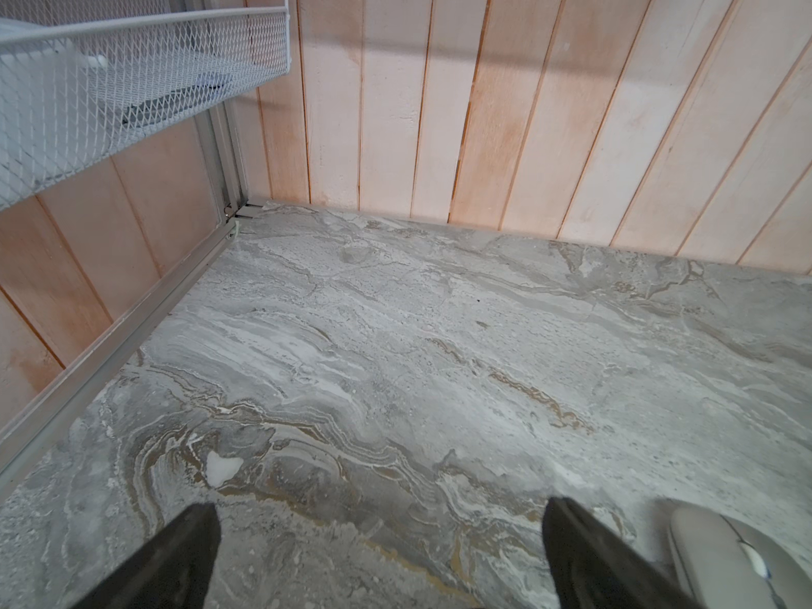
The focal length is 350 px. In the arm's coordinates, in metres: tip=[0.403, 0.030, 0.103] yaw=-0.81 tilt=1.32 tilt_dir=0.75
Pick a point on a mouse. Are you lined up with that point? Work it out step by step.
Mouse: pixel (740, 575)
Spot straight below the gripper: (371, 599)
Error right in the image ≈ 0.179 m
Error up in the image ≈ 0.010 m
Image right, in the arm's axes = (cos(yaw), sin(yaw)) = (cos(-0.81), sin(-0.81)) = (0.689, -0.724)
Image up, in the arm's axes = (-sin(yaw), cos(yaw)) = (0.724, 0.689)
Move = error right · image right + error up · image up = 0.179 · (0.689, -0.724) + 0.010 · (0.724, 0.689) = (0.131, -0.123) m
New position = tip + move = (0.403, 0.030) + (0.131, -0.123) = (0.534, -0.093) m
Distance to move = √(0.131² + (-0.123)²) = 0.180 m
Lined up (within 0.02 m)? 0.180 ≥ 0.02, so no
